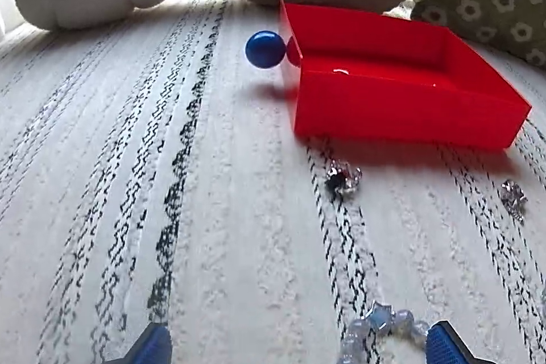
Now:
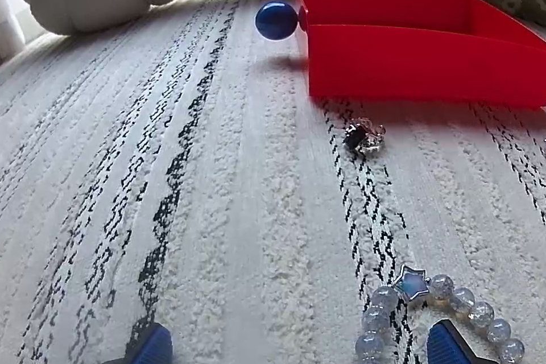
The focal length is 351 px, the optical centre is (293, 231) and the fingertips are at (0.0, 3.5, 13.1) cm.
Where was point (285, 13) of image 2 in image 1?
[275, 44]
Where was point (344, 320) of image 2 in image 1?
[326, 345]
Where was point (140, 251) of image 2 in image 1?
[146, 278]
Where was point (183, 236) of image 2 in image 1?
[186, 267]
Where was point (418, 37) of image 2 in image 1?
[399, 89]
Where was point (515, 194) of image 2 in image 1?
[471, 236]
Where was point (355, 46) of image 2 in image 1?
[341, 94]
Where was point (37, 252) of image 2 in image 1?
[42, 273]
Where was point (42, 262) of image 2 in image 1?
[48, 283]
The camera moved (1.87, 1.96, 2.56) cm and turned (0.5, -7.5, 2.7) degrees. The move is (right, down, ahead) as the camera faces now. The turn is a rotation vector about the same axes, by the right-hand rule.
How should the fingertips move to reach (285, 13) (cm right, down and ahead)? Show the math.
In image 1: (275, 44)
Lens distortion: too large to triangulate
Depth: about 23.8 cm
Right of the camera: about -0.6 cm
Down from the camera: about -17.2 cm
From the fingertips = (right, down, depth) - fingertips = (-0.6, -17.2, 23.8) - (0.0, 3.5, 13.1) = (-0.6, -20.7, 10.7) cm
Between the fingers? no
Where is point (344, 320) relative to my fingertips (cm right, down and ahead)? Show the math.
In image 1: (326, 345)
Lens distortion: small
Corrected for the turn = (326, 345) rotated by (-0.5, 7.5, -2.7) degrees = (379, 348)
Parallax in x = 379 - 344 = 35 px
Pixels from centre = 379 - 293 = 86 px
Depth = (focal length * move right - pixels from centre * move ahead) / parallax = (351 * 1.87 - 86 * 2.56) / 35 = (656.37 - 220.16) / 35 = 436.21 / 35 = 12.5 cm
Right of the camera: about 1.9 cm
Down from the camera: about 3.3 cm
From the fingertips = (right, down, depth) - fingertips = (1.9, 3.3, 12.5) - (0.0, 3.5, 13.1) = (1.9, -0.2, -0.6) cm
Between the fingers? yes
